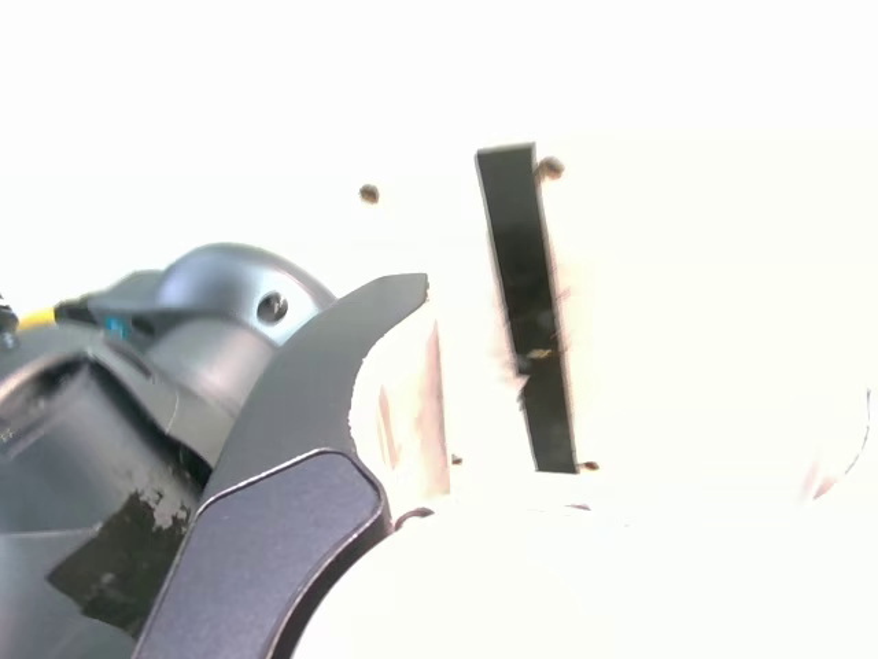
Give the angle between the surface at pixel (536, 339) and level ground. 0°
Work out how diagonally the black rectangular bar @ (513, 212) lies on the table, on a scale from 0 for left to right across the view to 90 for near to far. 76°
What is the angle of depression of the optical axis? 51°
